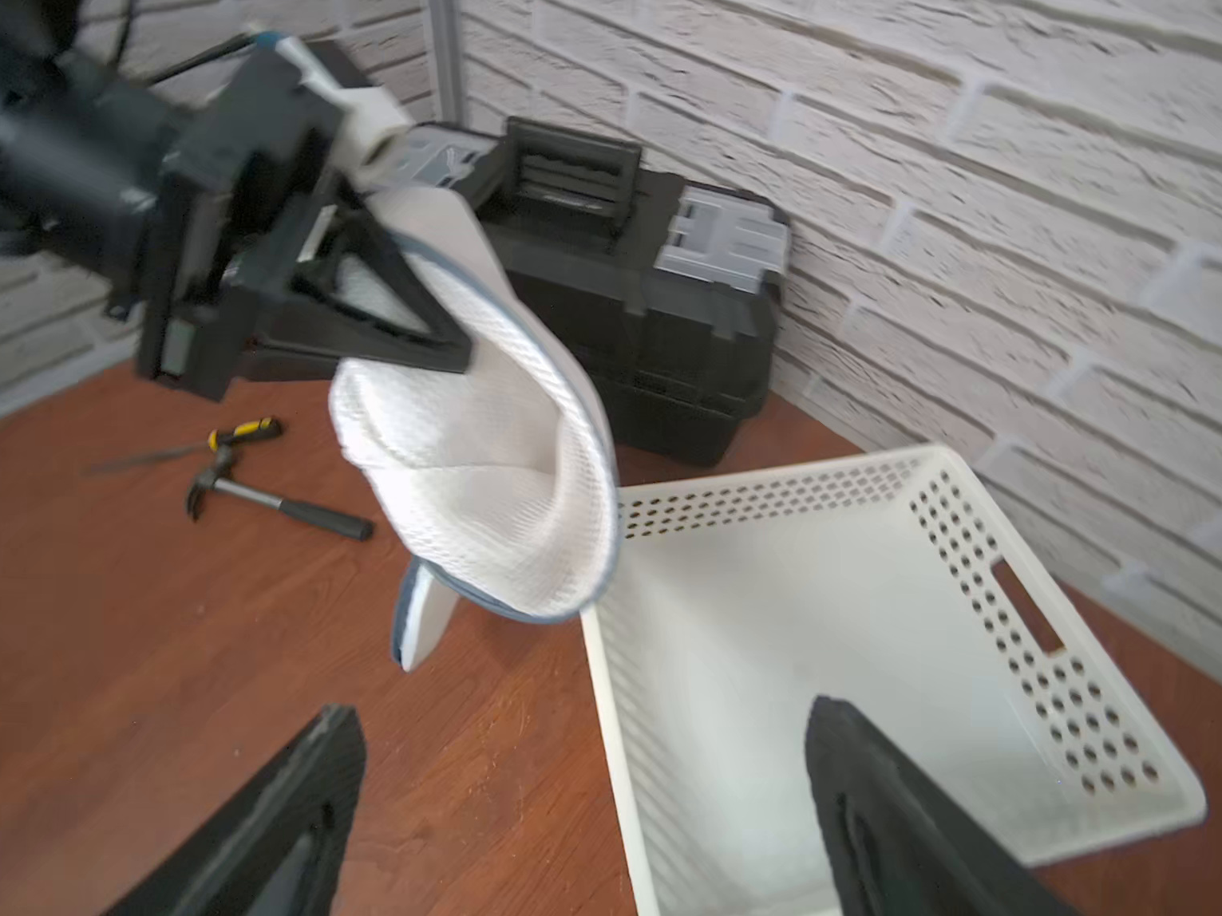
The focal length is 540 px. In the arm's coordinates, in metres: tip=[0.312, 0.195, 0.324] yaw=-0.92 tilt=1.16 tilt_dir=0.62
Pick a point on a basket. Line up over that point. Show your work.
Basket: at (759, 479)
Going straight down, the gripper lands at: (551, 862)
Gap right in the image ≈ 0.154 m
Gap up in the image ≈ 0.229 m
Image right, in the arm's axes = (cos(yaw), sin(yaw)) = (cos(-0.92), sin(-0.92)) = (0.606, -0.796)
Image up, in the arm's axes = (-sin(yaw), cos(yaw)) = (0.796, 0.606)
Move = gap right × image right + gap up × image up = 0.154 × (0.606, -0.796) + 0.229 × (0.796, 0.606) = (0.276, 0.016) m
Target = tip + move = (0.312, 0.195) + (0.276, 0.016) = (0.588, 0.211) m
Distance to move = √(0.276² + 0.016²) = 0.276 m
Lined up to begin with (within 0.02 m)? 0.276 ≥ 0.02, so no
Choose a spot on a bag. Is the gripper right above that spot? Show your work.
Bag: at (486, 466)
Going straight down, the gripper lands at: (551, 862)
Gap right in the image ≈ -0.038 m
Gap up in the image ≈ 0.110 m
Image right, in the arm's axes = (cos(yaw), sin(yaw)) = (cos(-0.92), sin(-0.92)) = (0.606, -0.796)
Image up, in the arm's axes = (-sin(yaw), cos(yaw)) = (0.796, 0.606)
Move = gap right × image right + gap up × image up = -0.038 × (0.606, -0.796) + 0.110 × (0.796, 0.606) = (0.065, 0.097) m
Target = tip + move = (0.312, 0.195) + (0.065, 0.097) = (0.377, 0.292) m
Distance to move = √(0.065² + 0.097²) = 0.117 m
Lined up (within 0.02 m)? 0.117 ≥ 0.02, so no
